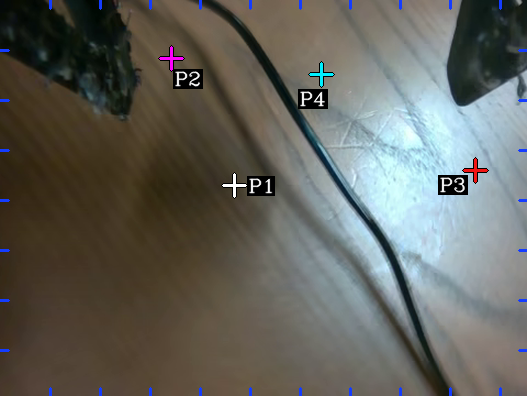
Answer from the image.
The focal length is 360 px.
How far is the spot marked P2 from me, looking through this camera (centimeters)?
It's roughly 16.3 centimetres from the lens.
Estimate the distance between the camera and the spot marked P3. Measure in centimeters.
Roughly 16.4 centimetres.
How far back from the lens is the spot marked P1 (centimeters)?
Looks like 15.3 centimetres.
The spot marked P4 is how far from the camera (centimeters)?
Close to 16.8 centimetres.
